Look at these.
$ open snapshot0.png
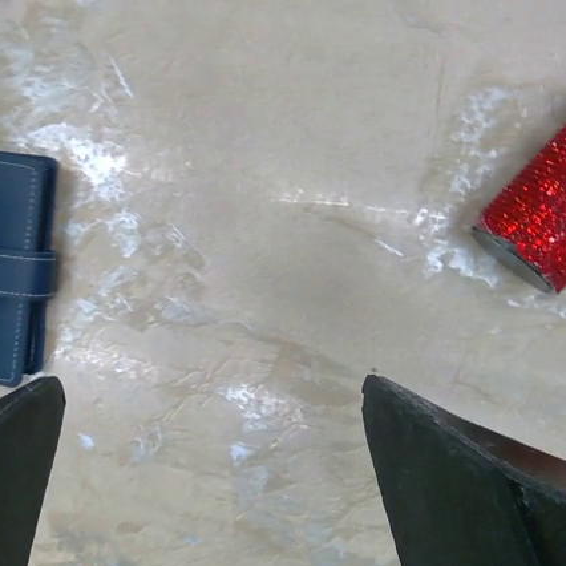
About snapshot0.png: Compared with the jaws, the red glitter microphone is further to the right in the image.
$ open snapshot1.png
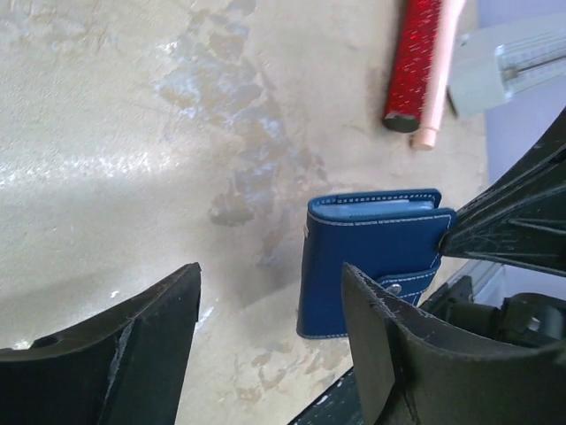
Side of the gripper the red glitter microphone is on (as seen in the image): right
